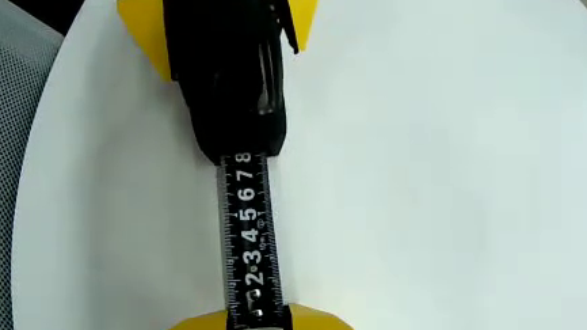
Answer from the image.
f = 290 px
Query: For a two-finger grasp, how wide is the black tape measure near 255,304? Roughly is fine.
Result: Side to side, the width of the black tape measure near 255,304 is about 24 mm.
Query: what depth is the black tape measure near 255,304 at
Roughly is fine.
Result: The distance from the camera to the black tape measure near 255,304 is 115 mm.
